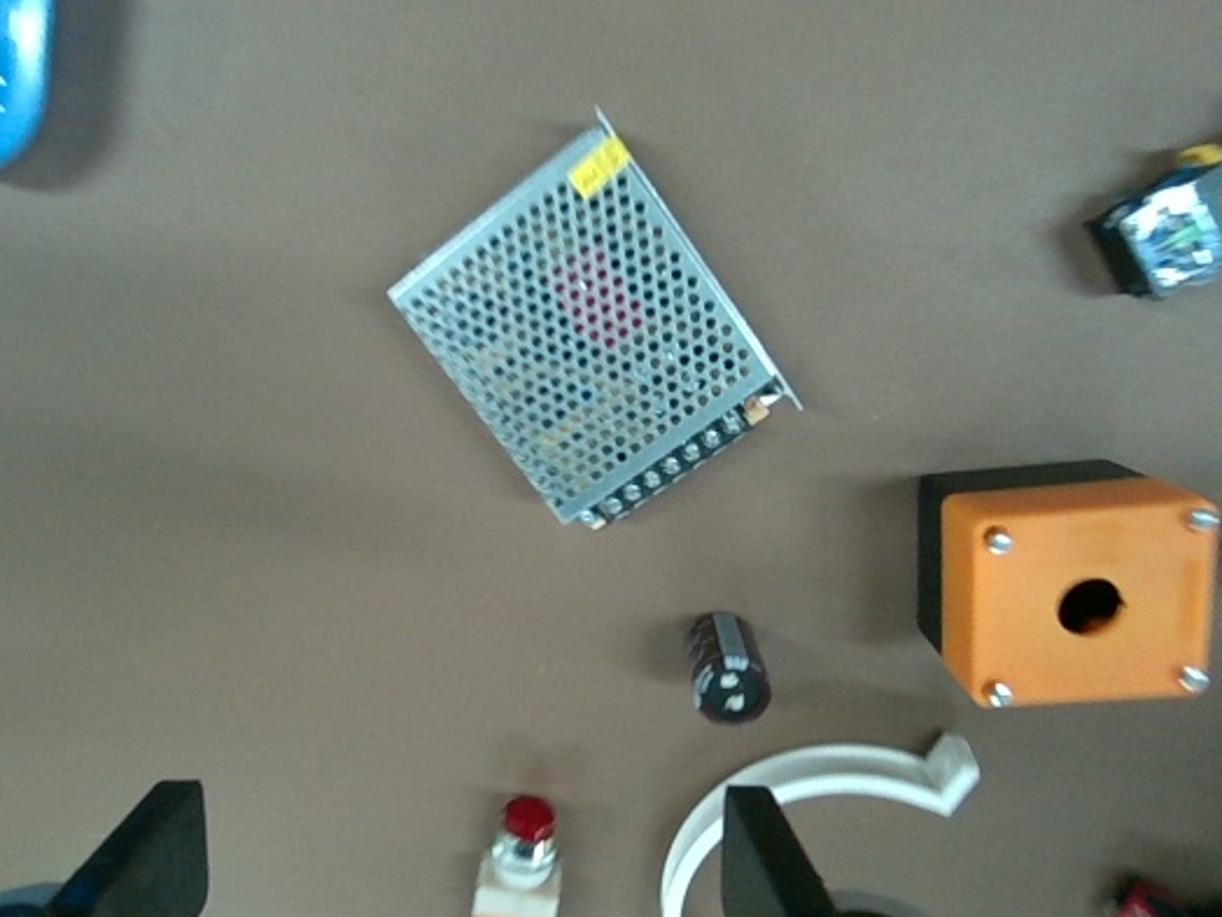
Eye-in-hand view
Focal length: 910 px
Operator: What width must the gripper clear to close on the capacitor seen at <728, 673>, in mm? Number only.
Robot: 26
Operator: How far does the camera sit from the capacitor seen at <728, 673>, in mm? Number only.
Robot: 344
